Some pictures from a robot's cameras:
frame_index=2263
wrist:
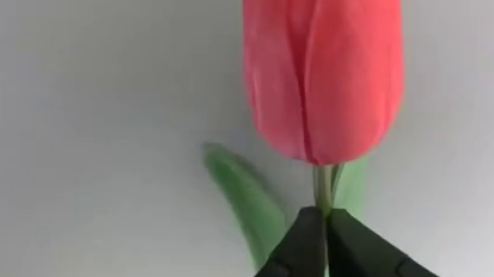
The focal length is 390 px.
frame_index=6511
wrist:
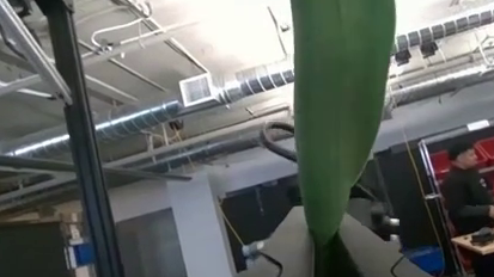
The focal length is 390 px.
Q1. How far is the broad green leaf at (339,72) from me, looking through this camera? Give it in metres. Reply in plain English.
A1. 0.078 meters from the camera.

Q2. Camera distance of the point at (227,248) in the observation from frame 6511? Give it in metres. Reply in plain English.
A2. Estimated at 4.697 meters.

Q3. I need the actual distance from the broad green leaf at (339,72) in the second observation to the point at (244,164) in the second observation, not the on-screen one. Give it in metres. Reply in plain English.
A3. It's about 4.841 meters.

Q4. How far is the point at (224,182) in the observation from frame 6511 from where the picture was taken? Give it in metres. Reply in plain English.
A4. The camera is 4.911 meters from the point at (224,182) in the observation from frame 6511.

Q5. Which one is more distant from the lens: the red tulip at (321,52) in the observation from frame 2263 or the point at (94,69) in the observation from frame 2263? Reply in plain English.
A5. The point at (94,69) in the observation from frame 2263 is more distant.

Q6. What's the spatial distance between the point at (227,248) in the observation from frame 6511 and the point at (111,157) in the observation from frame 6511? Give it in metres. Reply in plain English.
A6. ~1.809 meters

